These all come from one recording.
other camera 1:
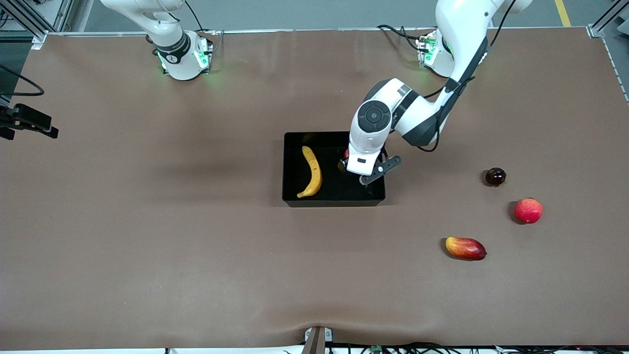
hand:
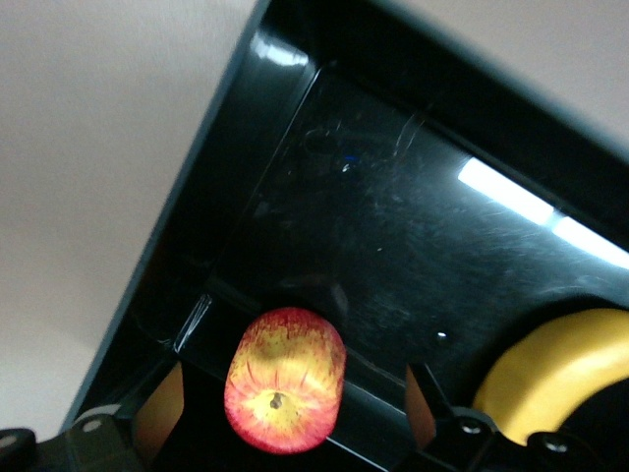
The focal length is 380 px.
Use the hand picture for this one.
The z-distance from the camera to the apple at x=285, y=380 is 19 centimetres.
